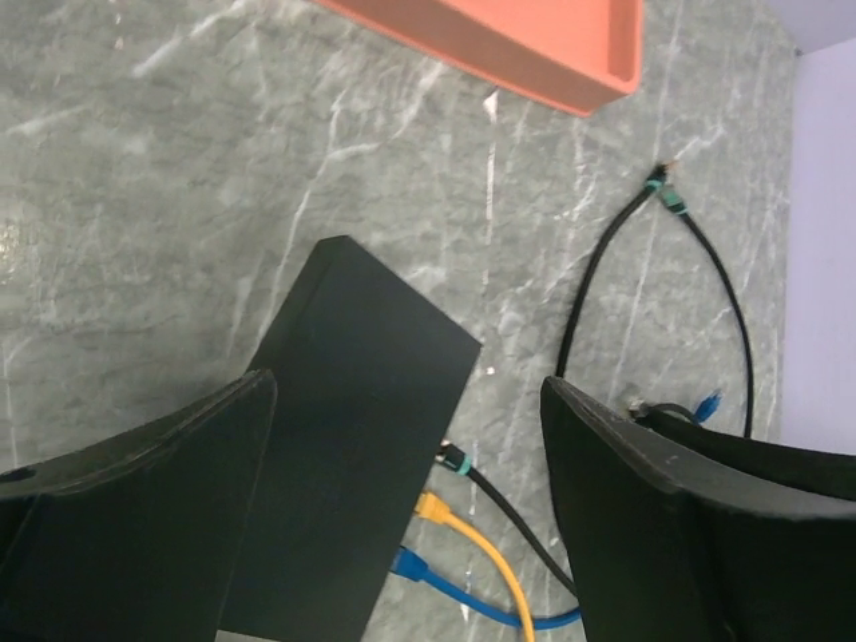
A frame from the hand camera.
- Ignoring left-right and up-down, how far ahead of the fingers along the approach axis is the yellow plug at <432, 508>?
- 1.7cm
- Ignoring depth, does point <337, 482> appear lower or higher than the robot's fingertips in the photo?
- lower
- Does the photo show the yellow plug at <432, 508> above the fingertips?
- no
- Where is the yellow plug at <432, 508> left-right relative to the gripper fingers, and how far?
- right: 0.9cm
